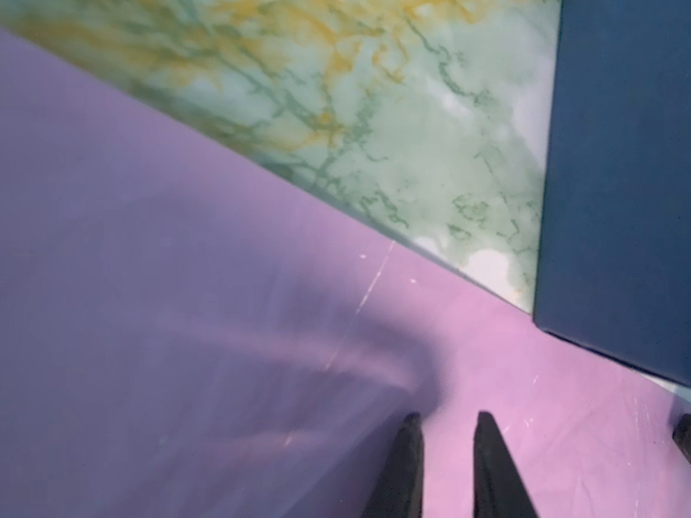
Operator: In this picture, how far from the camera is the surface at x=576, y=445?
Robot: Approximately 135 millimetres
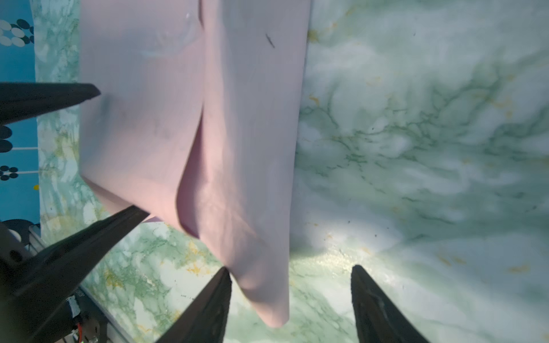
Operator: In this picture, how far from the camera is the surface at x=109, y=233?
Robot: Approximately 94 millimetres
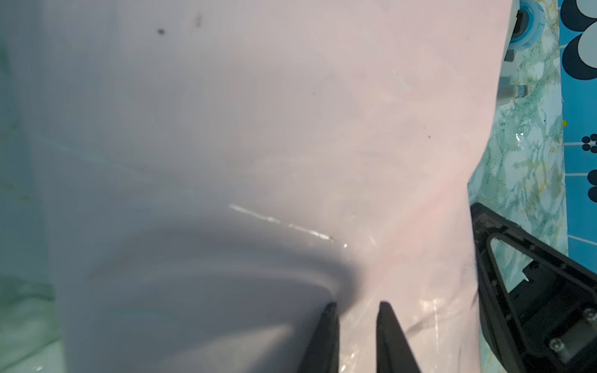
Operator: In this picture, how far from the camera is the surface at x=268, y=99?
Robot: Approximately 73 millimetres
